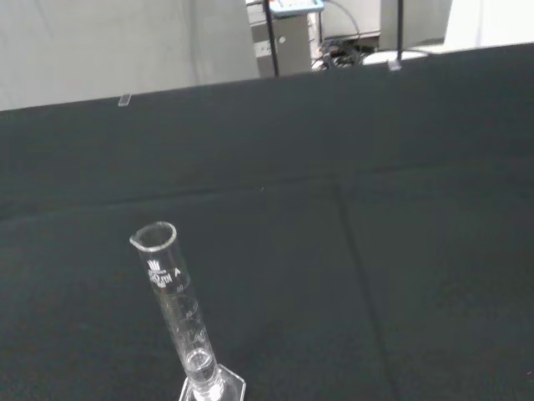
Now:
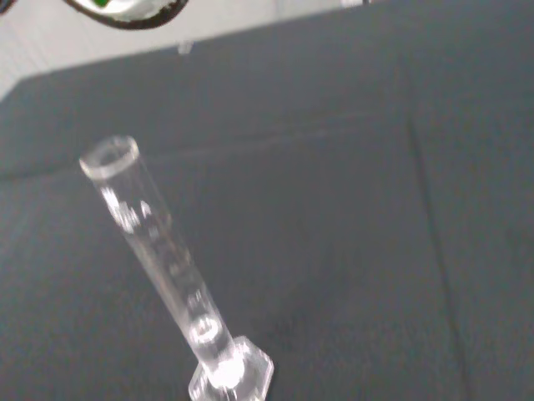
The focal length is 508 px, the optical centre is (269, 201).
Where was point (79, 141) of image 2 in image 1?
[30, 189]
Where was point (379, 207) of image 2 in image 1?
[315, 254]
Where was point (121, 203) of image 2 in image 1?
[161, 269]
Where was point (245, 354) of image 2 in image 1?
[224, 376]
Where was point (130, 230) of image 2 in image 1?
[163, 286]
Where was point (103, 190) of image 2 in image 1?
[149, 260]
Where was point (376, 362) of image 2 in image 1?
[325, 376]
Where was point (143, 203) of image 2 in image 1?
[176, 270]
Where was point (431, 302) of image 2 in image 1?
[361, 328]
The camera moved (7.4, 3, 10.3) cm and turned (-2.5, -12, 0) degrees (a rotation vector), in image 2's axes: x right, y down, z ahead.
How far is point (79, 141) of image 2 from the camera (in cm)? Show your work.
In image 1: (30, 189)
Lens distortion: small
With the camera's turn undone = (30, 189) rotated by (2.5, 12, 0) degrees = (150, 168)
Parallax in x = 150 - 79 = 71 px
Pixels from centre = 150 - 269 = -119 px
Depth = (focal length × move right - pixels from centre × move ahead) / parallax = (508 × 7.4 - (-119) × 10.3) / 71 = (3759.2 - (-1225.7)) / 71 = 4984.9 / 71 = 70.2 cm
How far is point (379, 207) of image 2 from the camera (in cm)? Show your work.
In image 1: (315, 254)
Lens distortion: small
With the camera's turn undone = (315, 254) rotated by (2.5, 12, 0) degrees = (426, 233)
Parallax in x = 426 - 379 = 47 px
Pixels from centre = 426 - 269 = 157 px
Depth = (focal length × move right - pixels from centre × move ahead) / parallax = (508 × 7.4 - 157 × 10.3) / 47 = (3759.2 - 1617.1) / 47 = 2142.1 / 47 = 45.6 cm
